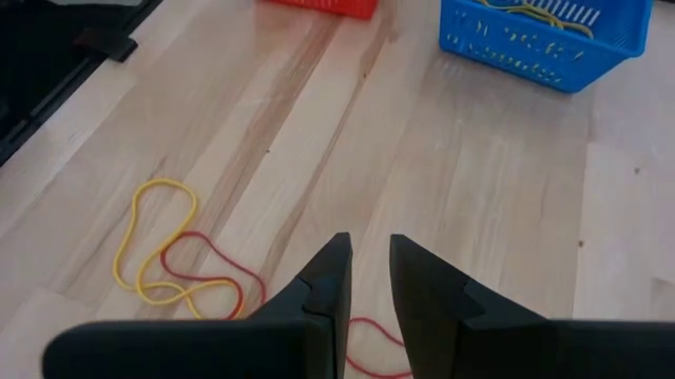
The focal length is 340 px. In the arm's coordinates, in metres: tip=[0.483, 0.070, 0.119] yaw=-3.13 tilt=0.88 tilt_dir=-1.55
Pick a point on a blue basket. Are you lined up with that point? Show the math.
Blue basket: pixel (552, 56)
Going straight down, the gripper lands at: (358, 317)
Offset right in the image ≈ 0.155 m
Offset up in the image ≈ 0.187 m
Image right, in the arm's axes = (cos(yaw), sin(yaw)) = (cos(-3.13), sin(-3.13)) = (-1.000, -0.012)
Image up, in the arm's axes = (-sin(yaw), cos(yaw)) = (0.012, -1.000)
Move = offset right × image right + offset up × image up = 0.155 × (-1.000, -0.012) + 0.187 × (0.012, -1.000) = (-0.153, -0.189) m
Target = tip + move = (0.483, 0.070) + (-0.153, -0.189) = (0.330, -0.119) m
Distance to move = √((-0.153)² + (-0.189)²) = 0.243 m
Lined up (within 0.02 m)? 0.243 ≥ 0.02, so no
